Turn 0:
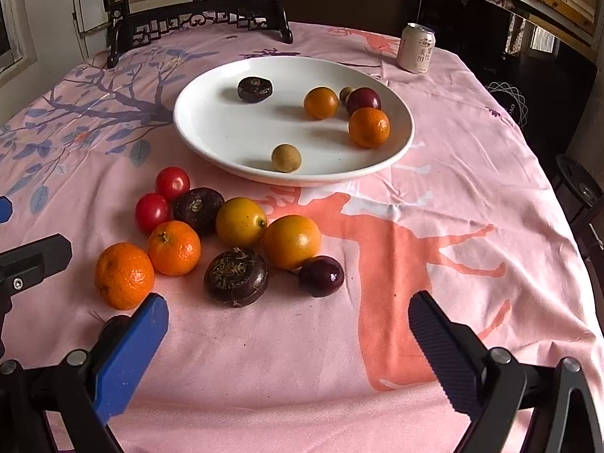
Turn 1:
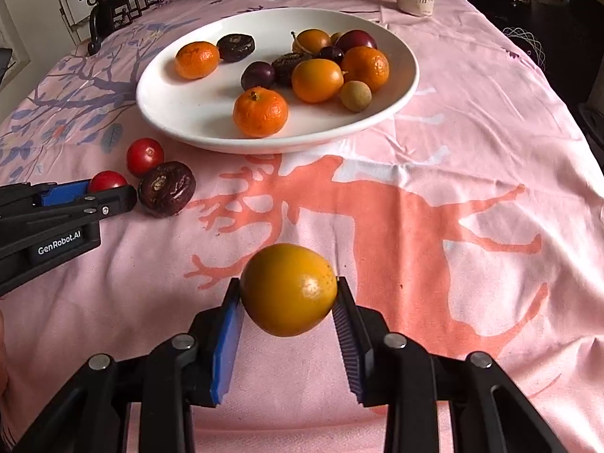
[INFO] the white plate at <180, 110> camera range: 23 centimeters
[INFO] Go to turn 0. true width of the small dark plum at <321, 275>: 3 centimeters
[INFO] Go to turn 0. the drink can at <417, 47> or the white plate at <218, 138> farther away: The drink can
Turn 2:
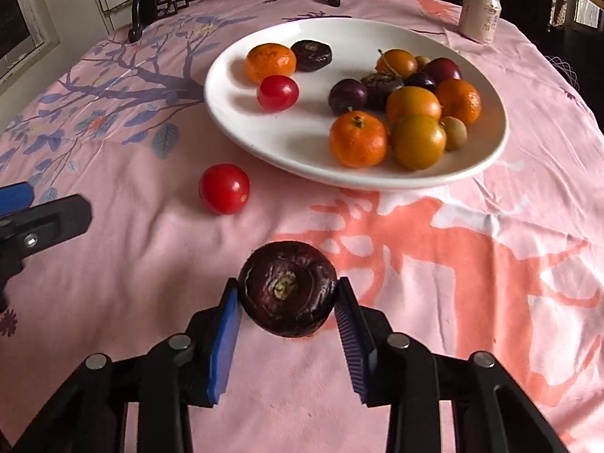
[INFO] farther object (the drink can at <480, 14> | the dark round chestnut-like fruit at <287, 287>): The drink can
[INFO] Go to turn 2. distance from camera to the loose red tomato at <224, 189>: 17 centimeters
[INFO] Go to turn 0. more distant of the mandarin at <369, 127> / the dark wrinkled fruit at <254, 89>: The dark wrinkled fruit
